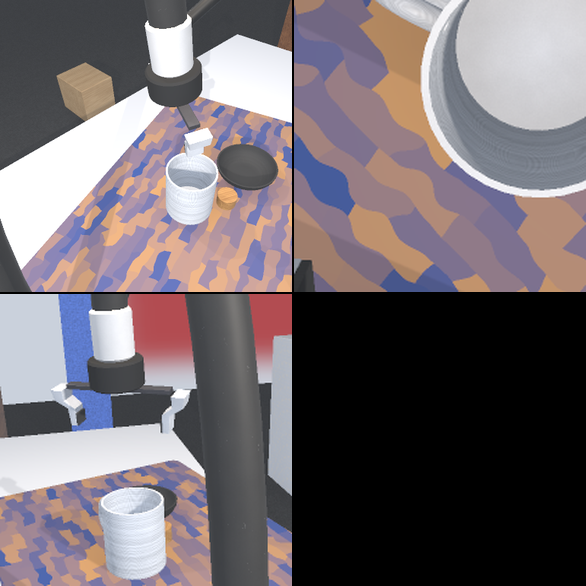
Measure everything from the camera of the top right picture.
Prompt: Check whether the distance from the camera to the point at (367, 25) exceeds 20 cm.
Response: Yes

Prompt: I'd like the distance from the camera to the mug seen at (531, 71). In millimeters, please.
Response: The camera is 369 mm from the mug seen at (531, 71).

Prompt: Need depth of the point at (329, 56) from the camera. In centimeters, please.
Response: It's roughly 38.4 cm from the lens.

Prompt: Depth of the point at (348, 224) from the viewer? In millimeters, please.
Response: Its depth is about 406 mm.

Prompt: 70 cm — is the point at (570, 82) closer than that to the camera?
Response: Yes

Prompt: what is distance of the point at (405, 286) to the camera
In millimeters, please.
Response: 412 mm.

